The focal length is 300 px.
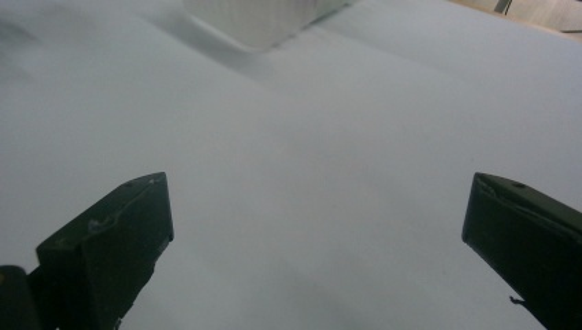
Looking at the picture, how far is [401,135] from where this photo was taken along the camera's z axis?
0.759ft

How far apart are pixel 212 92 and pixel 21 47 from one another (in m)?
0.213

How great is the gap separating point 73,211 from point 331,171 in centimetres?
17.2

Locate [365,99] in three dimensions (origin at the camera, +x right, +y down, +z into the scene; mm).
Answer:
(65, -56, 256)

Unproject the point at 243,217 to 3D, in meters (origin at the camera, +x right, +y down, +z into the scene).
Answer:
(-0.029, 0.033, 0.188)

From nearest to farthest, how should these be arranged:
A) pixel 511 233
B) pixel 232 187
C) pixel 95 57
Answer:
1. pixel 511 233
2. pixel 232 187
3. pixel 95 57

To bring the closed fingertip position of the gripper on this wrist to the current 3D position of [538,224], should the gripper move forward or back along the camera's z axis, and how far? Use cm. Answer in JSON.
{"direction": "back", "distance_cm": 4.9}

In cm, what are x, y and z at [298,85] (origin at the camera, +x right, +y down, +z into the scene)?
(0.7, -7.0, 26.6)

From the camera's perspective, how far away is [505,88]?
0.266m

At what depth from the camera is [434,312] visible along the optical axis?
15.7 cm

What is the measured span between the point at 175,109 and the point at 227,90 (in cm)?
4.7

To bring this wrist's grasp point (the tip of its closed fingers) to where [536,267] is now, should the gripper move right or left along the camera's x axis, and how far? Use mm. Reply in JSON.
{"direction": "right", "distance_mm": 45}

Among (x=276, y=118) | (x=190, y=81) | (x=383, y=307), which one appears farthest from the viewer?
(x=190, y=81)

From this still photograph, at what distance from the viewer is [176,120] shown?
0.788 ft

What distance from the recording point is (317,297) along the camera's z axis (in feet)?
0.527

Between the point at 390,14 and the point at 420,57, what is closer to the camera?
the point at 420,57

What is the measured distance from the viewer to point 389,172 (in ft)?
0.691

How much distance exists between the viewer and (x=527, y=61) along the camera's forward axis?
29.2cm

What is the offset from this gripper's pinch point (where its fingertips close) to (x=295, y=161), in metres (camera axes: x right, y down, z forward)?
(-0.005, -0.009, 0.103)

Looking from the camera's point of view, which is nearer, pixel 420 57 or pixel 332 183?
pixel 332 183

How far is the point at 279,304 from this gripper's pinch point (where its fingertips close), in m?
0.083

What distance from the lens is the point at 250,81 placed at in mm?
269

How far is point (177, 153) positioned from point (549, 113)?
30.1 cm

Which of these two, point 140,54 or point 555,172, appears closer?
point 555,172

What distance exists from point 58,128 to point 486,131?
0.338m

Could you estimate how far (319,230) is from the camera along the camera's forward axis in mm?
184

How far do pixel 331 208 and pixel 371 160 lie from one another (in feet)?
0.169
